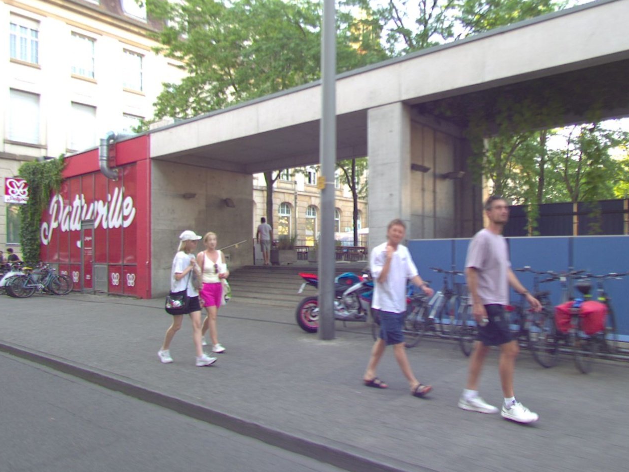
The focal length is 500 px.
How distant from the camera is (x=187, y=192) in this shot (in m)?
16.7

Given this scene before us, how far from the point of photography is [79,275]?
754 inches

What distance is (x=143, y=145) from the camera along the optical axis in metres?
16.0

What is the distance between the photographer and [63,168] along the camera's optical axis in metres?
20.0

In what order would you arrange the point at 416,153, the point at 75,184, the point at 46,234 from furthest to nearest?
the point at 46,234 → the point at 75,184 → the point at 416,153

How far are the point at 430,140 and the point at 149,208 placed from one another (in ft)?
29.2

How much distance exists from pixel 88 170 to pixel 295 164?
7648mm

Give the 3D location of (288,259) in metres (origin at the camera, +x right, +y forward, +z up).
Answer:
(-0.97, 19.84, -0.91)

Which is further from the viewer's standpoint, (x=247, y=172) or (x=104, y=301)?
(x=247, y=172)

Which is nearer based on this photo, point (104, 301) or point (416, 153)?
point (416, 153)

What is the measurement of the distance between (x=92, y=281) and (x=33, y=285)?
6.16ft

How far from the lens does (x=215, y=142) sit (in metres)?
13.4

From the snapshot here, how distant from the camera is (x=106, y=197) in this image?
17767 mm

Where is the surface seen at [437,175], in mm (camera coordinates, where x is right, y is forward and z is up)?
(2878, 11501, 1368)

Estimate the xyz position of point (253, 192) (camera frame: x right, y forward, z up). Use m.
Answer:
(-2.21, 18.67, 1.53)

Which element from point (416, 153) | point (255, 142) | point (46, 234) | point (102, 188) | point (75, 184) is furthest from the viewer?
point (46, 234)

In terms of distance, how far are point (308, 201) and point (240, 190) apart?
31787 mm

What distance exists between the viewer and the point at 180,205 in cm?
1647

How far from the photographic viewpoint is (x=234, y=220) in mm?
17953

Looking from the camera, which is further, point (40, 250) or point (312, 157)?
point (40, 250)

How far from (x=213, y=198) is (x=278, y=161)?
2492 mm

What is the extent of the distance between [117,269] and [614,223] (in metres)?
14.7

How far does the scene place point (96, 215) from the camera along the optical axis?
18307 millimetres
